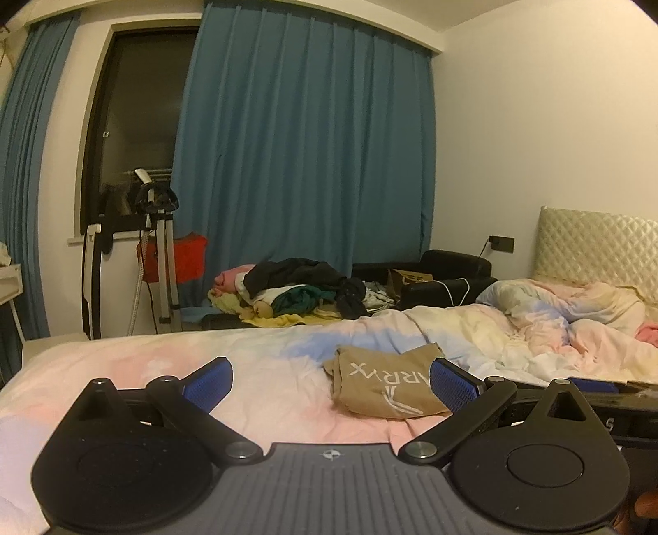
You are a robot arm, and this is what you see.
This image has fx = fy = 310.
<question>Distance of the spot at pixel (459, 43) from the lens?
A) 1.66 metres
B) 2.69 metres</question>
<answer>A) 1.66 metres</answer>
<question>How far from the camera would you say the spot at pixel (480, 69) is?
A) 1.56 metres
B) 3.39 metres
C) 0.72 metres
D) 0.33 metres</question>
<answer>A) 1.56 metres</answer>
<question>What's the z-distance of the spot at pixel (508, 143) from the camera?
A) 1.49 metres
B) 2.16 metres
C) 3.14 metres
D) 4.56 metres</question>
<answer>A) 1.49 metres</answer>
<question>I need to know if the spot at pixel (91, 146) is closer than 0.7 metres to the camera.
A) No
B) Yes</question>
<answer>A) No</answer>
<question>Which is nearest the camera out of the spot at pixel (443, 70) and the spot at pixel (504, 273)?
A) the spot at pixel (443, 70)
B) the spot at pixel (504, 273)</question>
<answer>B) the spot at pixel (504, 273)</answer>
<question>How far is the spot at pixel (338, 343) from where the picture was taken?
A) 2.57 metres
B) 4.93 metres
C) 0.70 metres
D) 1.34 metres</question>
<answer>C) 0.70 metres</answer>
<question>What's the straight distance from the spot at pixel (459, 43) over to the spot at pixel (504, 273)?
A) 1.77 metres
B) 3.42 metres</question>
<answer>A) 1.77 metres</answer>
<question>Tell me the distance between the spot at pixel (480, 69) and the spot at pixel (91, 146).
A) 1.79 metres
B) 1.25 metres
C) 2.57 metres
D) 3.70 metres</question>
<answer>C) 2.57 metres</answer>
